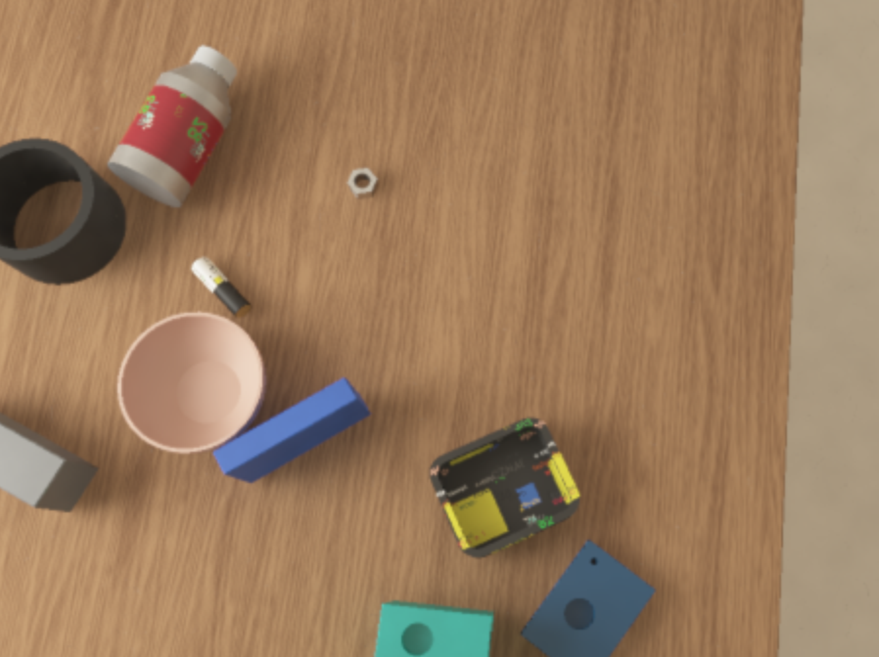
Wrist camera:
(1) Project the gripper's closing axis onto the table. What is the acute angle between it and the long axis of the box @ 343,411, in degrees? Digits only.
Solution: 31
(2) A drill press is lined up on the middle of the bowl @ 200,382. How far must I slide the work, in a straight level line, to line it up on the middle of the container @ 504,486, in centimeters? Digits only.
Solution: 22.3
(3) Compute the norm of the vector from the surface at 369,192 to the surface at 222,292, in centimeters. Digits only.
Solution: 13.0
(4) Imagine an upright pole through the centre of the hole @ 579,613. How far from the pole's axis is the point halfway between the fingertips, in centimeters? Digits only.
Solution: 5.6
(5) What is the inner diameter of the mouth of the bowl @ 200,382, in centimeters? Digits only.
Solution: 9.3
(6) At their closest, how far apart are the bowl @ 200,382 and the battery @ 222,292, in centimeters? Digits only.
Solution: 1.5
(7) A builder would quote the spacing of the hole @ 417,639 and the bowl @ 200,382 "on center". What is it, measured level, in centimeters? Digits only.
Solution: 23.0
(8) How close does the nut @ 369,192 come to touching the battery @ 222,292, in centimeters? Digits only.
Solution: 11.3
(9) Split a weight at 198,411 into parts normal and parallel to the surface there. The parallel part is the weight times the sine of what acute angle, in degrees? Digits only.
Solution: 2
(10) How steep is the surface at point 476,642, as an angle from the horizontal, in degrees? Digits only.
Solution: 1
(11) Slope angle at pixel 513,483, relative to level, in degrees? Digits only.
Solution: 0
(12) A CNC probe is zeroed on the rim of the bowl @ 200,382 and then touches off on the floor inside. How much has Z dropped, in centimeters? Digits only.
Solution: 3.3
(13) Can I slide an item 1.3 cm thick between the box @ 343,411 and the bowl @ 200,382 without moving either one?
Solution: nope
